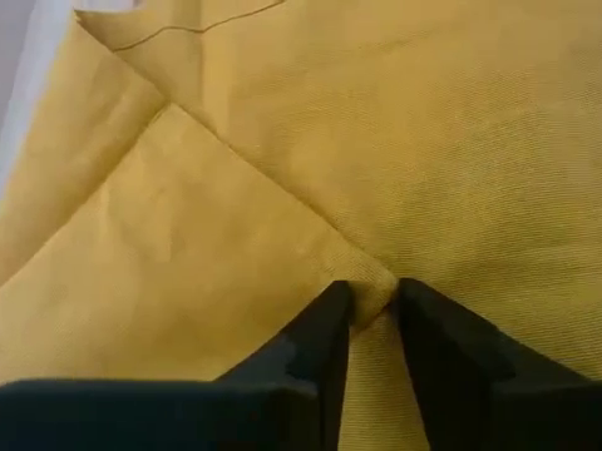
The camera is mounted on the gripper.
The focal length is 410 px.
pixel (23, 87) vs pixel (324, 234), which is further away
Pixel (23, 87)

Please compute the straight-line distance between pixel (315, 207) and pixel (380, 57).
5.5cm

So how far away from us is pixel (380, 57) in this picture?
13.2cm

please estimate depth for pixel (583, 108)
10.5cm

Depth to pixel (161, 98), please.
15.5cm

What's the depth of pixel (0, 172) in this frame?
18.5cm

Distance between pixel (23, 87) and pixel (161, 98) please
8.5cm

